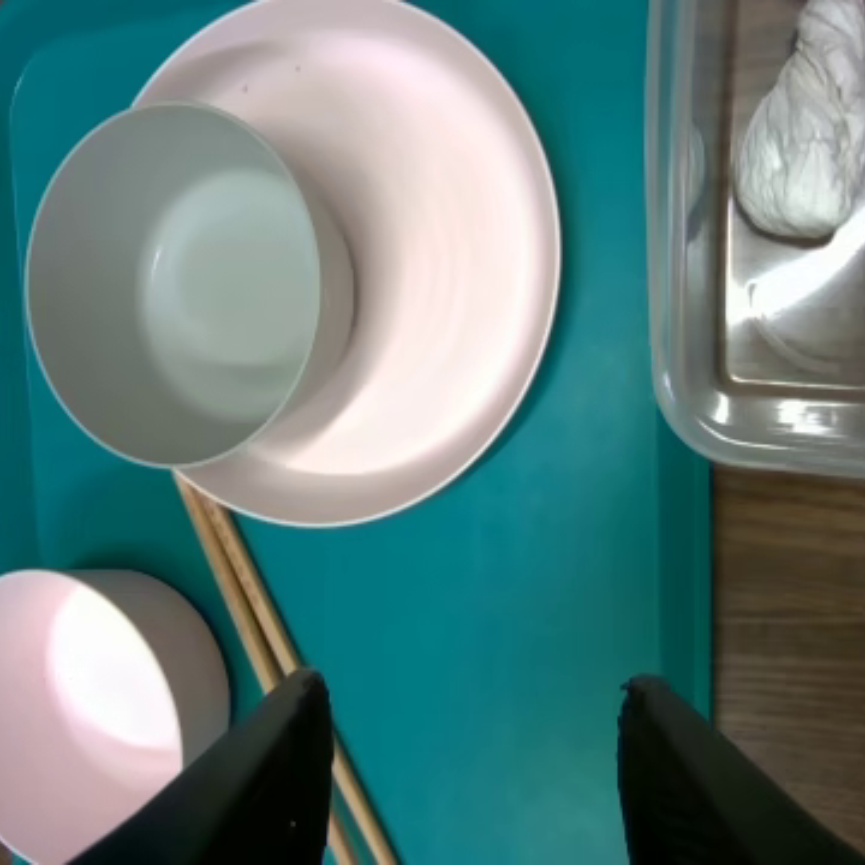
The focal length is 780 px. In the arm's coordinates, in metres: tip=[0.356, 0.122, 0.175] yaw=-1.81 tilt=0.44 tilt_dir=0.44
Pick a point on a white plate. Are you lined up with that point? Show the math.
White plate: pixel (373, 97)
Spot straight below the gripper: (624, 486)
Offset right in the picture: about -0.092 m
Offset up in the picture: about 0.137 m
Picture right, in the arm's axes = (cos(yaw), sin(yaw)) = (cos(-1.81), sin(-1.81)) = (-0.237, -0.972)
Picture up, in the arm's axes = (-sin(yaw), cos(yaw)) = (0.972, -0.237)
Move = offset right * picture right + offset up * picture up = -0.092 * (-0.237, -0.972) + 0.137 * (0.972, -0.237) = (0.155, 0.057) m
Target = tip + move = (0.356, 0.122) + (0.155, 0.057) = (0.511, 0.179) m
Length of the move = sqrt(0.155^2 + 0.057^2) = 0.165 m
Lined up (within 0.02 m)? 0.165 >= 0.02, so no
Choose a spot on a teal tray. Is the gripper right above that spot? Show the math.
Teal tray: pixel (481, 611)
Spot straight below the gripper: (624, 486)
Offset right in the picture: about -0.051 m
Offset up in the picture: about -0.049 m
Picture right, in the arm's axes = (cos(yaw), sin(yaw)) = (cos(-1.81), sin(-1.81)) = (-0.237, -0.972)
Picture up, in the arm's axes = (-sin(yaw), cos(yaw)) = (0.972, -0.237)
Move = offset right * picture right + offset up * picture up = -0.051 * (-0.237, -0.972) + (-0.049) * (0.972, -0.237) = (-0.036, 0.061) m
Target = tip + move = (0.356, 0.122) + (-0.036, 0.061) = (0.320, 0.183) m
Length of the move = sqrt((-0.036)^2 + 0.061^2) = 0.071 m
Lined up (within 0.02 m)? 0.071 >= 0.02, so no
